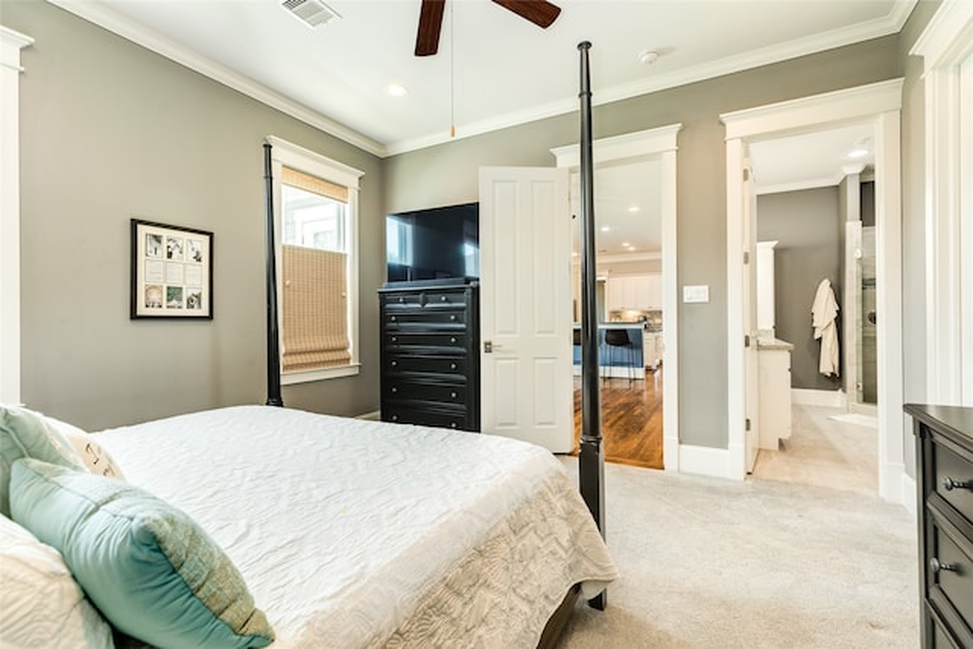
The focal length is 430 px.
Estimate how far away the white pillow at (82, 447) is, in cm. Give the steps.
Endpoints: (43, 417), (122, 476)
Physical size ≈ 22.4 cm
Size in the image = √((122 − 43)² + (476 − 417)²) = 99 px
Depth = focal length × physical size ÷ size in the image = 430 × 22.4 ÷ 99 = 97.3 cm
